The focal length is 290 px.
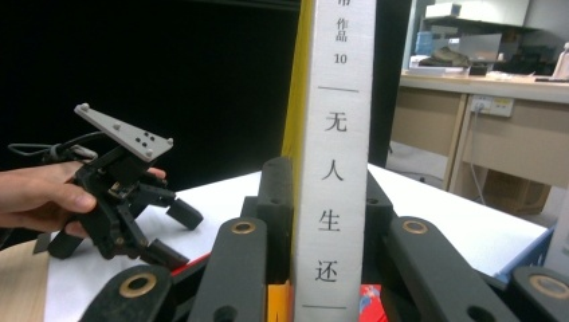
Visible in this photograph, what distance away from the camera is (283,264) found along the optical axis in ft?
0.25

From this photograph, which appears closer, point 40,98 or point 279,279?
point 279,279

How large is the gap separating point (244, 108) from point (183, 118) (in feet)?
0.91

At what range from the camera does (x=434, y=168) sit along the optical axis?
2.21 m

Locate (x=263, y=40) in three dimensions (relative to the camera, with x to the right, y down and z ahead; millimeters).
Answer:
(-86, -529, 1263)

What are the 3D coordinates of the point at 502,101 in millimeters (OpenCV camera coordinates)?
(1010, -283, 1331)

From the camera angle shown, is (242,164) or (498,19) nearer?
(242,164)

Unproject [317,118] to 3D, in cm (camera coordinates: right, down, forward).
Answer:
(0.8, -1.0, 6.6)

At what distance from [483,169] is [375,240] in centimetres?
190.0

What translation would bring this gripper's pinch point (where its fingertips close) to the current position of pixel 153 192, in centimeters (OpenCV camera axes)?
(-15.5, 2.5, 21.3)

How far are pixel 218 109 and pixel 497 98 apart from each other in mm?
1277

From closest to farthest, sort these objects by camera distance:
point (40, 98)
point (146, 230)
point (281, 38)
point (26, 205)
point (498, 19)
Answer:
point (26, 205) → point (146, 230) → point (40, 98) → point (281, 38) → point (498, 19)

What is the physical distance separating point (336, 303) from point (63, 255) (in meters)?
0.34

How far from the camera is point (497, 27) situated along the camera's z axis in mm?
4060

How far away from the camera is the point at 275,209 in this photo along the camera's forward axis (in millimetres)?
77

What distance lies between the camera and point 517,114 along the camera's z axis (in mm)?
1303

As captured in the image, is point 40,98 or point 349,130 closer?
point 349,130

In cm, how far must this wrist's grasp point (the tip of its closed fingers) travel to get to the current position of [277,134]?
132.9

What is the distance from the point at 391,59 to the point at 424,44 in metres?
3.71

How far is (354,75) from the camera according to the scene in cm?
6.7

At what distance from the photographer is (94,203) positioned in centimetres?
24.6

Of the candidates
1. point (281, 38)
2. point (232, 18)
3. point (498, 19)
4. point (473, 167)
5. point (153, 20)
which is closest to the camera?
point (153, 20)

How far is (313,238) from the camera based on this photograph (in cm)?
6.5

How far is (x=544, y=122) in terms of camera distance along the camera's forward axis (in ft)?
4.06

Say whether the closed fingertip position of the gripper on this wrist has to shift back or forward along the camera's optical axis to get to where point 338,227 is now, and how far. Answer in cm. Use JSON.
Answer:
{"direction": "back", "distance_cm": 4.7}

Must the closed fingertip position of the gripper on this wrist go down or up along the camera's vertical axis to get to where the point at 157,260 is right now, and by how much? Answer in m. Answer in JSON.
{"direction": "down", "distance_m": 0.082}

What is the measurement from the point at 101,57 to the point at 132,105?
0.576 feet
